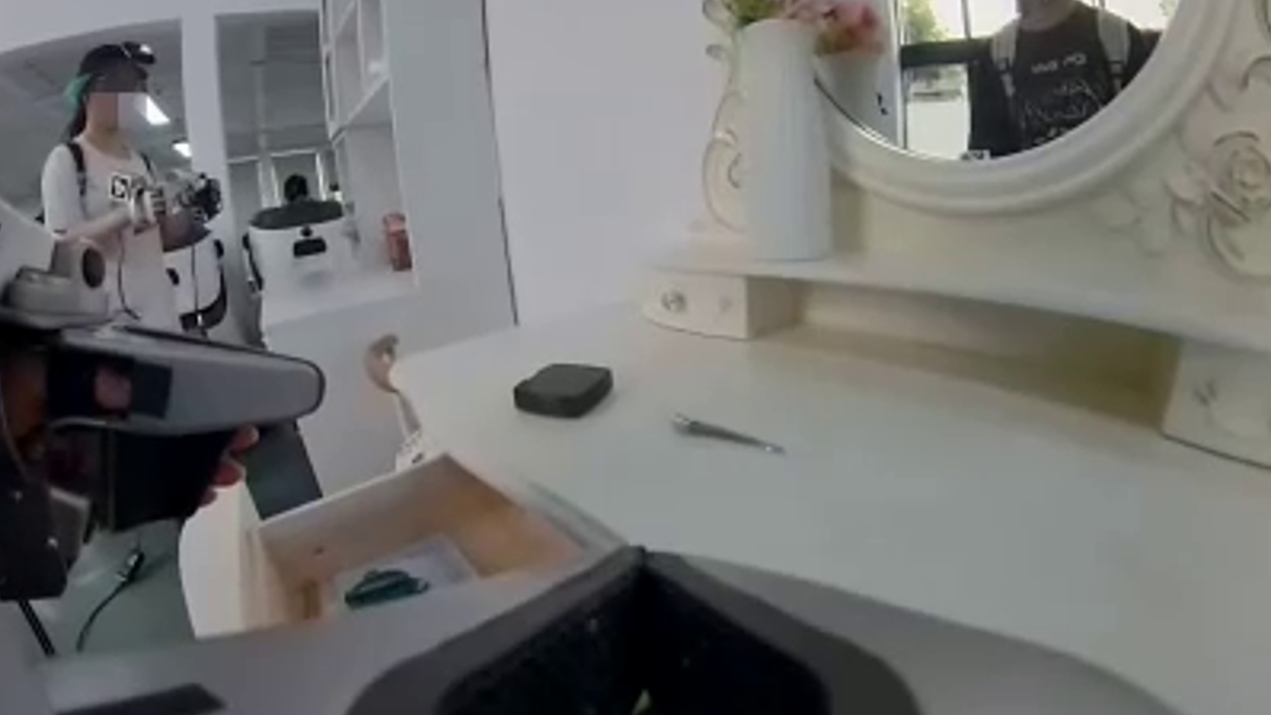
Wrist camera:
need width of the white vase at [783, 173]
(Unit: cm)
~8.4 centimetres
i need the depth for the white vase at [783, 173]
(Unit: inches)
~18.0 inches
